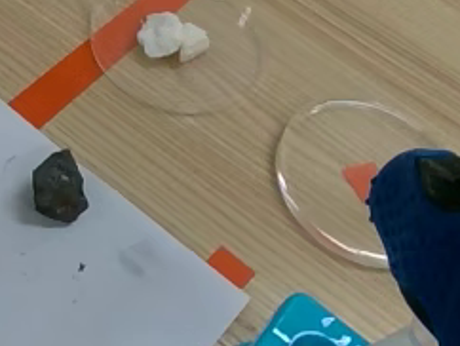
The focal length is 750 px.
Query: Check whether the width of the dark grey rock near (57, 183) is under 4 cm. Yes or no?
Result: yes
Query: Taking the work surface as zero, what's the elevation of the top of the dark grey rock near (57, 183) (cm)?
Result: 1.8 cm
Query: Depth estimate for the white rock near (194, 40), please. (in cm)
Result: 37.2 cm
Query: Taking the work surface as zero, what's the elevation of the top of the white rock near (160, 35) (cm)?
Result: 1.5 cm
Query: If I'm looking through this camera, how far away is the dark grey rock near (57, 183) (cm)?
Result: 30.7 cm
